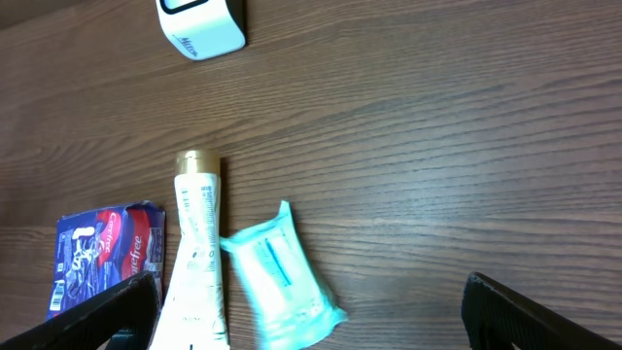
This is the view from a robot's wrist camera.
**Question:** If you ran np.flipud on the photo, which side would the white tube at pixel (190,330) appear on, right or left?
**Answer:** left

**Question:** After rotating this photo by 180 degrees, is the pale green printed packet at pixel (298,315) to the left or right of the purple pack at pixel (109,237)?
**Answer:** left

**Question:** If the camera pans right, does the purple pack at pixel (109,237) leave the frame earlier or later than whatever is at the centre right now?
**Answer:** earlier

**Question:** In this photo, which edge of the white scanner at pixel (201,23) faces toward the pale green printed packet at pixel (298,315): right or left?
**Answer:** right

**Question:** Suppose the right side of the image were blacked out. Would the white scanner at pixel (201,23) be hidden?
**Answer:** no

